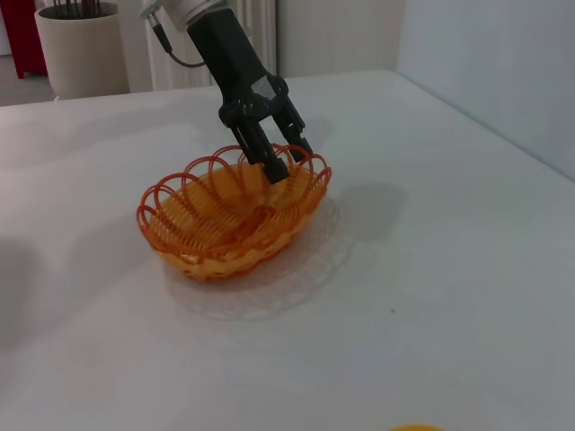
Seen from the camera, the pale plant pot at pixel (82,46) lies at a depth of 73.4 in.
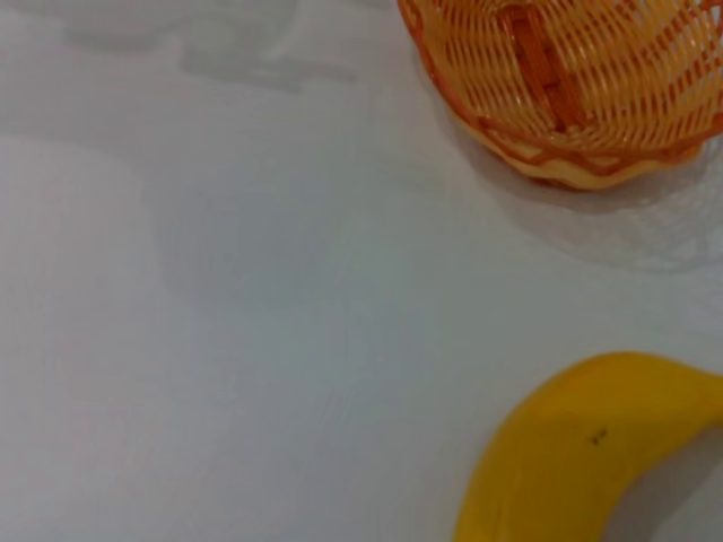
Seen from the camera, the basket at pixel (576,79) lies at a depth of 11.5 in.
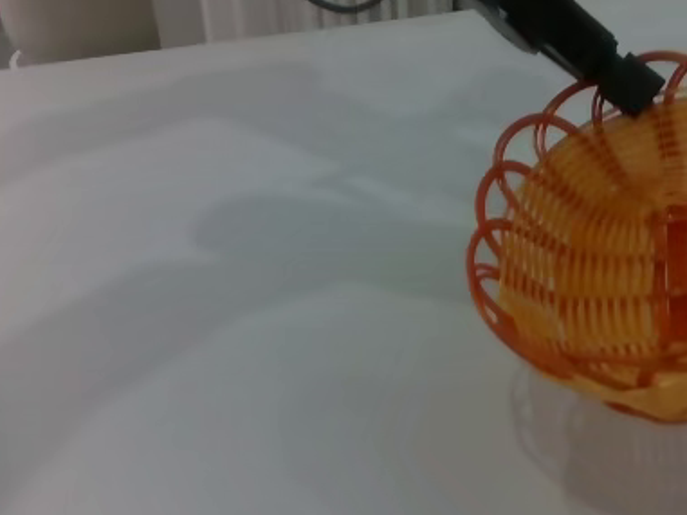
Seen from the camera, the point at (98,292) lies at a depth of 19.5 in.
